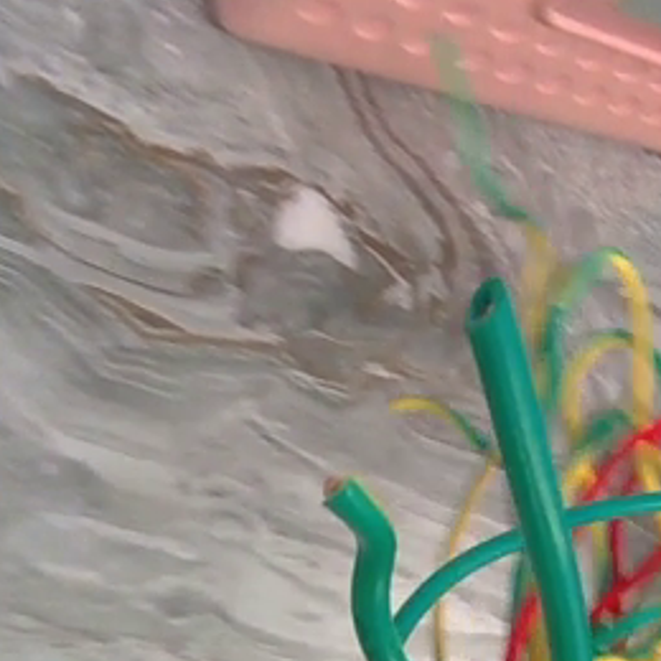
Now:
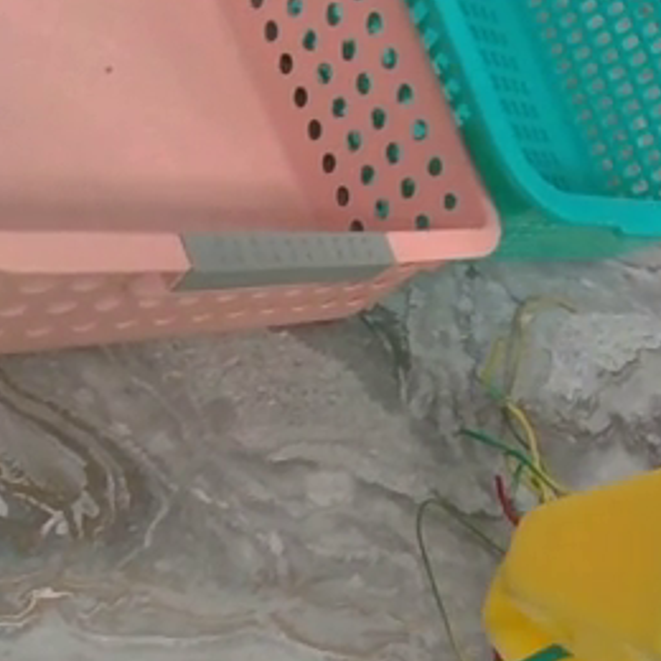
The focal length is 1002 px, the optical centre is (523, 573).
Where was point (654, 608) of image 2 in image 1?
moved
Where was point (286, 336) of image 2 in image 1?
[658, 163]
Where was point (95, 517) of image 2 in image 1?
[441, 300]
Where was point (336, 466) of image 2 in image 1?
out of view
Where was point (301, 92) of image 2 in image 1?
out of view
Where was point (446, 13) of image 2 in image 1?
out of view
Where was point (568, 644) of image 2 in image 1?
moved
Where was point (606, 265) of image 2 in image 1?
out of view
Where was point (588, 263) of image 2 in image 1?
out of view
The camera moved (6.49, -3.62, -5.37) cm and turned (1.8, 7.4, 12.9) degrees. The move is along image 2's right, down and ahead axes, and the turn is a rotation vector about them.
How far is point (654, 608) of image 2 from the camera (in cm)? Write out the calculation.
In image 1: it moved, so can't triangulate
Estimated depth ≈ 13.6 cm
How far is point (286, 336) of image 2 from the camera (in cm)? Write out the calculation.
In image 1: (658, 163)
Lens distortion: small
Corrected for the turn = (658, 163) rotated by (-1.8, -7.4, -12.9) degrees = (438, 195)
Disparity in x = 438 - 286 = 152 px
Pixels from centre = 438 - 523 = -85 px
Depth = (focal length * move right - pixels from centre * move ahead) / disparity = (1002 * 6.49 - (-85) * (-5.37)) / 152 = (6502.98 - 456.45) / 152 = 6046.53 / 152 = 39.8 cm
